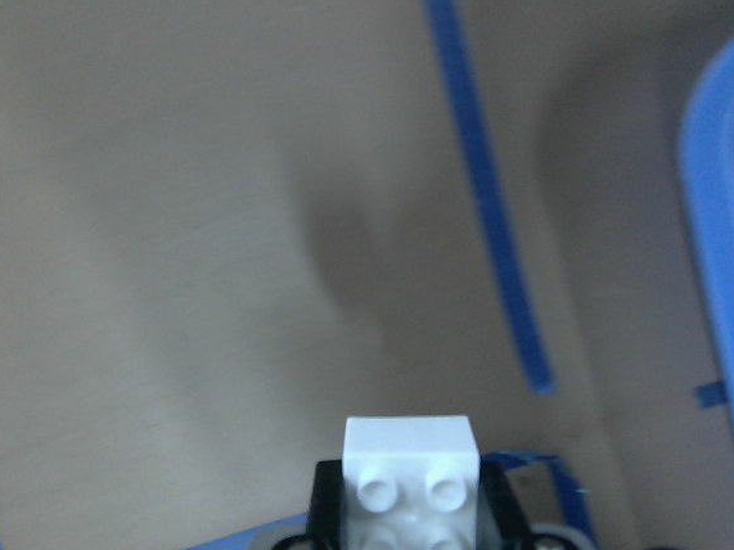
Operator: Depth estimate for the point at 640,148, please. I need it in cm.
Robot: 20.9 cm
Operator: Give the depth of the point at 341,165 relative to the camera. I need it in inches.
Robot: 8.4 in
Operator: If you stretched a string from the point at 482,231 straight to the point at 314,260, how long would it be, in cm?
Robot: 6.3 cm
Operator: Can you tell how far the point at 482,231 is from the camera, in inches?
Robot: 8.6 in
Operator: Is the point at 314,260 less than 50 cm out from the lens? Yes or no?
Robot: yes
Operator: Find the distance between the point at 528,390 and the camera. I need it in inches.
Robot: 9.1 in
